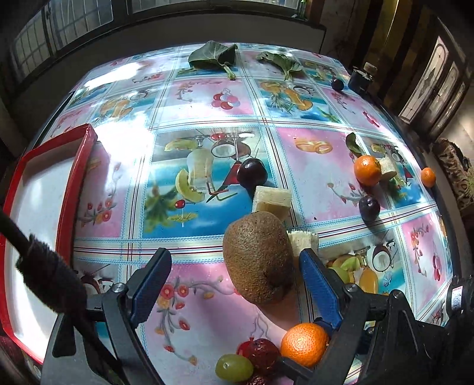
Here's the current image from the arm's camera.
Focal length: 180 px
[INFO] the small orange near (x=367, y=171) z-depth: 16 cm
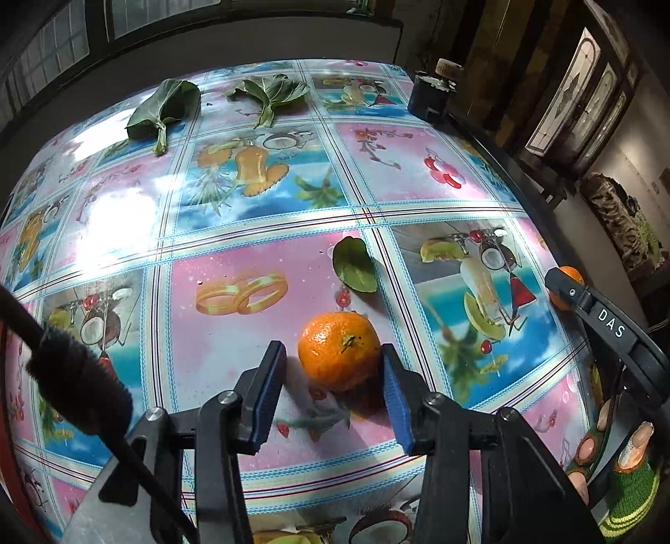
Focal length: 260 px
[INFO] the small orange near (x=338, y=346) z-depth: 10 cm
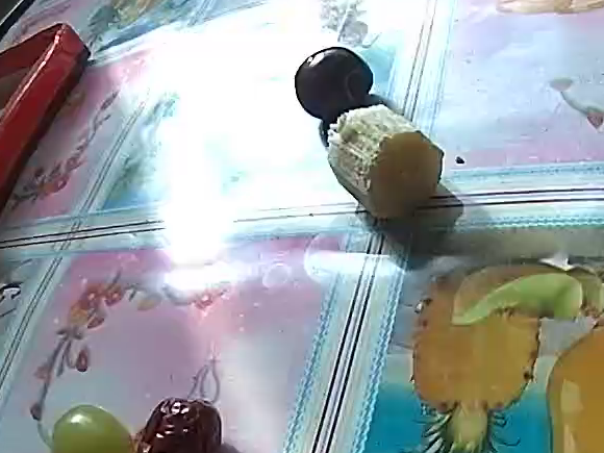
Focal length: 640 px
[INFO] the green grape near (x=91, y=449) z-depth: 17 cm
